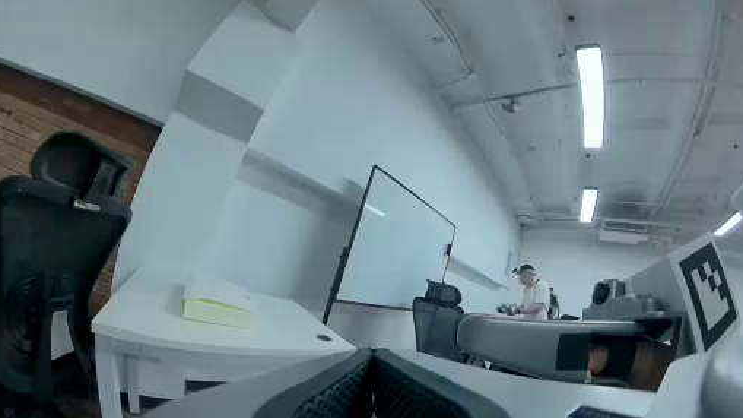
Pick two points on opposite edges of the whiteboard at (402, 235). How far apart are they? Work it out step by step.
Actual size ≈ 84.0 cm
Endpoints: (383, 306), (414, 196)
Apparent size = √((414 - 383)² + (306 - 196)²) = 114 px
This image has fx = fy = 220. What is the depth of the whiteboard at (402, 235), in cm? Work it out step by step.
Distance from the camera = focal length · actual size / apparent size = 220 · 84.0 / 114 = 162.1 cm
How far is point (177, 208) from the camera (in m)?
0.797
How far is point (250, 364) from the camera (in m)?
0.523
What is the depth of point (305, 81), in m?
1.130
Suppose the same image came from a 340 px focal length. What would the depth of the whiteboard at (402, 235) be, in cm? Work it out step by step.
Distance from the camera = focal length · actual size / apparent size = 340 · 84.0 / 114 = 250.5 cm
